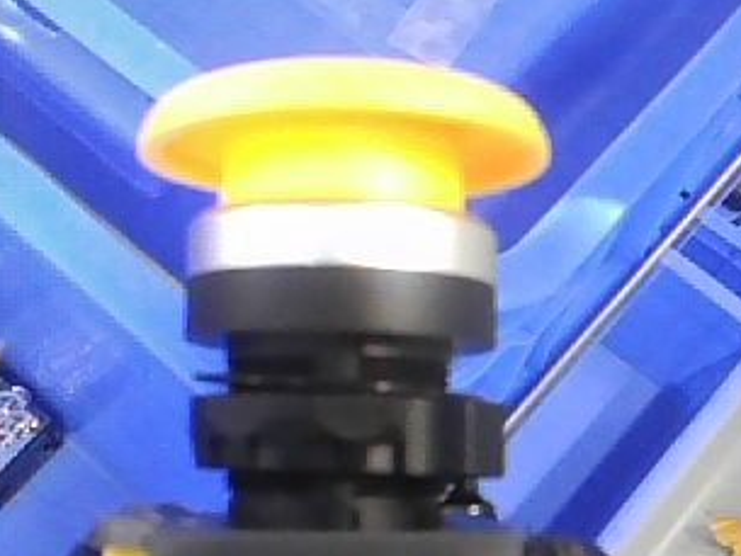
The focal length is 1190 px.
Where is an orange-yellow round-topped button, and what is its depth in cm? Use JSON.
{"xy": [287, 127], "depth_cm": 9.2}
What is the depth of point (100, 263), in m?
0.285
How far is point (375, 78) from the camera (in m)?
0.089
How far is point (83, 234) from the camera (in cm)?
28.8
